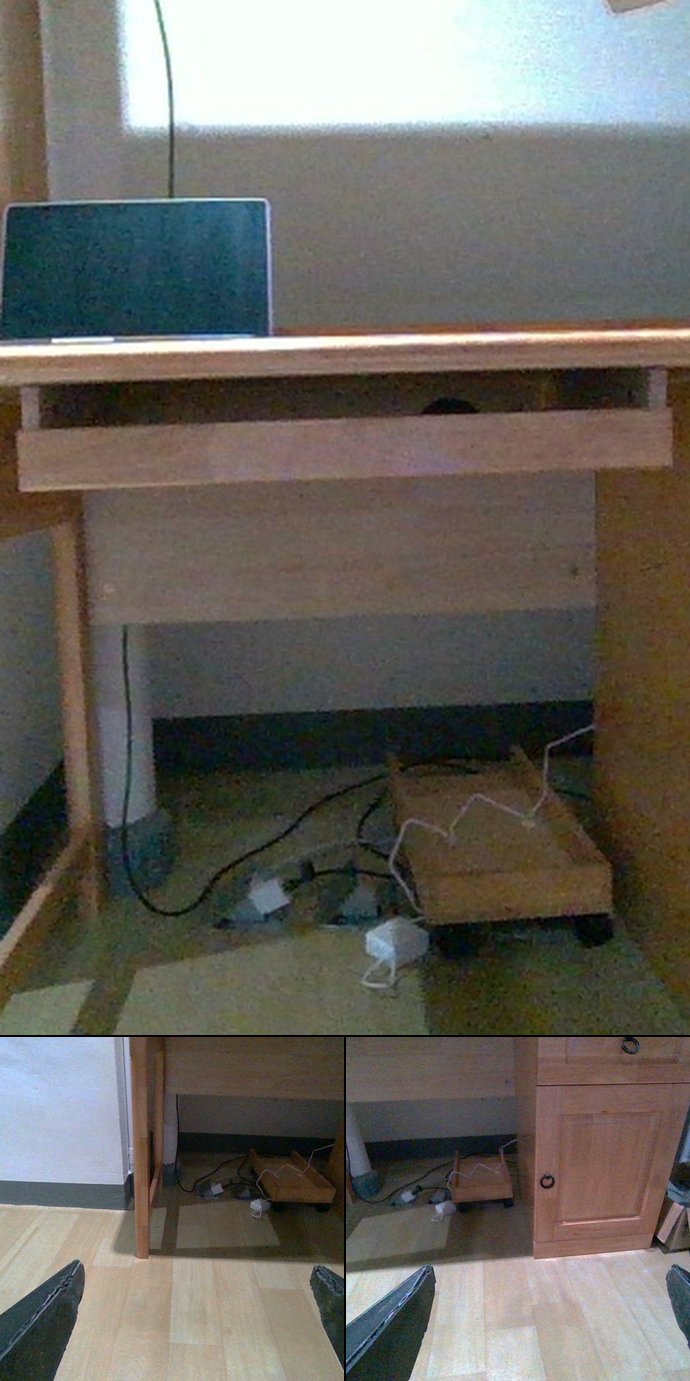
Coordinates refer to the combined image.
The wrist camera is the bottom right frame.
The cupboard door at pixel (x=605, y=1159) or point (x=347, y=1250), which one's closer?
Of the two, point (x=347, y=1250) and the cupboard door at pixel (x=605, y=1159), the one nearest the camera is the cupboard door at pixel (x=605, y=1159).

Point (x=428, y=1284) or point (x=600, y=1161), which one's closer?
Of the two, point (x=600, y=1161) and point (x=428, y=1284), the one nearest the camera is point (x=428, y=1284).

Point (x=404, y=1266) or point (x=571, y=1138), which one's closer?
Of the two, point (x=571, y=1138) and point (x=404, y=1266), the one nearest the camera is point (x=571, y=1138).

